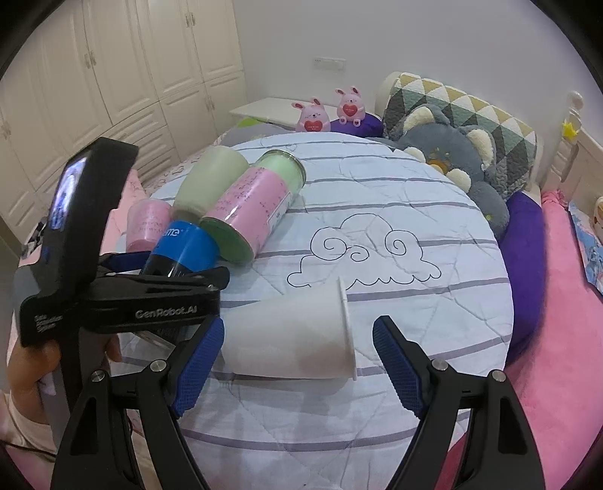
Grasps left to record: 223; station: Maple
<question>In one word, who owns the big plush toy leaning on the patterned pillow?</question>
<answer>Unknown</answer>
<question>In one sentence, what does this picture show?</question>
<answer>A hand-held gripper is held over a round table with a striped, crumpled cover, a cup lying on its side and several other containers, with plush toys and cupboards in the background.</answer>
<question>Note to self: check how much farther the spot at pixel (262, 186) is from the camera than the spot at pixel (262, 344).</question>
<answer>Approximately 88mm</answer>
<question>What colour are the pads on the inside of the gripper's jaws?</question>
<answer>Dark blue</answer>
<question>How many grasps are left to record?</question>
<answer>There are 223 grasps left to record.</answer>
